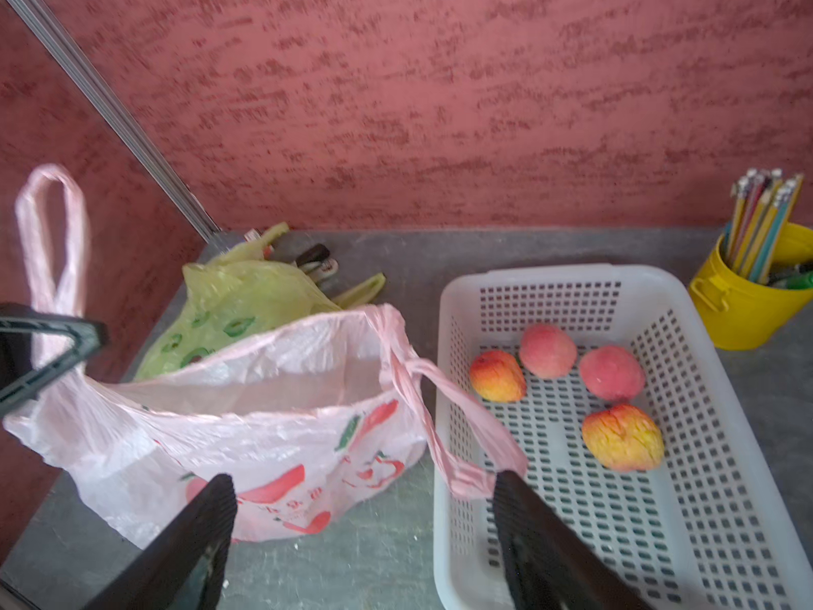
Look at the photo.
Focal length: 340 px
How wide should I open the fingers to get around the orange peach (cm)? Format: JSON
Answer:
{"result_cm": 6.3}
Work out how far the green bag is from the camera's viewpoint. Answer in cm. Format: JSON
Answer:
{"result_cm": 65.5}
I want to know how far the white basket is from the camera. Answer in cm. Format: JSON
Answer:
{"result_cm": 43.1}
